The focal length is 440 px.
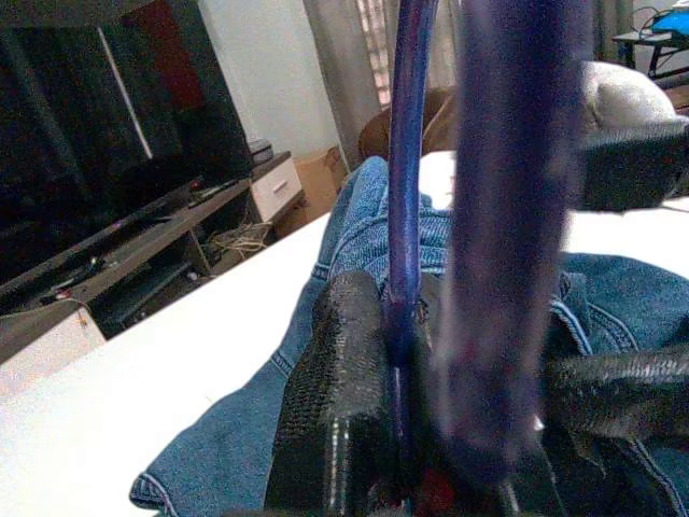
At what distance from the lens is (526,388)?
0.068 metres

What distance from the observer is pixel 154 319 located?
0.644 meters

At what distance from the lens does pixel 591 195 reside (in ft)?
0.507

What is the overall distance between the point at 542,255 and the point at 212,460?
0.732ft

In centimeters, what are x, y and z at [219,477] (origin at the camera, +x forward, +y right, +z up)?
(22.5, -6.5, -11.2)

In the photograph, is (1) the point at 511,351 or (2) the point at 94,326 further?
(2) the point at 94,326

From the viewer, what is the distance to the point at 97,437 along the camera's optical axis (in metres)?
0.417

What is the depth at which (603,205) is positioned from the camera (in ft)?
0.511

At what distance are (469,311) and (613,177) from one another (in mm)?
118

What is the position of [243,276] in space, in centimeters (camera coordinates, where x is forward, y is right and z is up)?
(68.6, -15.8, -2.1)

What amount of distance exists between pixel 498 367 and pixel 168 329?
23.51 inches

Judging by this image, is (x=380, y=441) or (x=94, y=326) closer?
(x=380, y=441)

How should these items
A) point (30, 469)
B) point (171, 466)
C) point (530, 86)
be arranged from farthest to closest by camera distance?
point (30, 469), point (171, 466), point (530, 86)

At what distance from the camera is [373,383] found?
0.064m

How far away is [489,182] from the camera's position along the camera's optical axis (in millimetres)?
60

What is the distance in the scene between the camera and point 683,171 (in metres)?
0.146

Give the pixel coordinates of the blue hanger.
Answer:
[408, 215]
